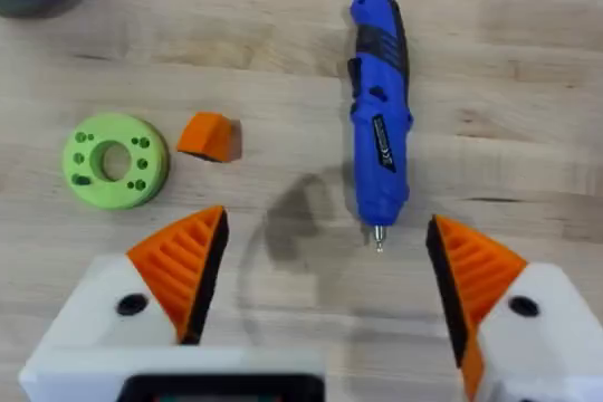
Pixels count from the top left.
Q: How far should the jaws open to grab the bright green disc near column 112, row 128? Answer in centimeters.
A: That'd be about 9.1 centimeters.
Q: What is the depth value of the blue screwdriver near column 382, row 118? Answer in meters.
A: Maybe 0.348 meters.
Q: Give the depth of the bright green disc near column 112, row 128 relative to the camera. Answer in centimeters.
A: I'd estimate 36.8 centimeters.
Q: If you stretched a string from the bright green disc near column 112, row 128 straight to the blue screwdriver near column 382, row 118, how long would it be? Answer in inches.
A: The distance is about 9.5 inches.
